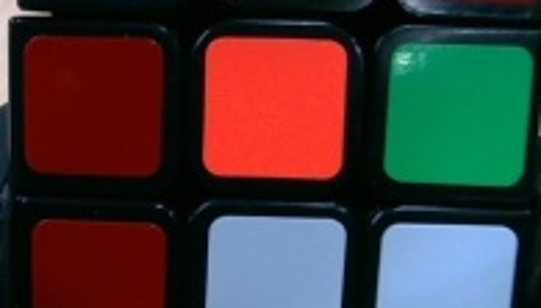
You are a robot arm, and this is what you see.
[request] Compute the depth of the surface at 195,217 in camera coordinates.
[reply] 7.4cm
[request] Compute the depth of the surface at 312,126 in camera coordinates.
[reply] 7.3cm
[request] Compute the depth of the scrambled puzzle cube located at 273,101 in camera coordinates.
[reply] 7.2cm
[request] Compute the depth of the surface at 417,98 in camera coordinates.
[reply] 7.4cm
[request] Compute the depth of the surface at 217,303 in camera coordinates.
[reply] 7.7cm
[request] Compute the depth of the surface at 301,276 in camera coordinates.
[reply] 7.7cm
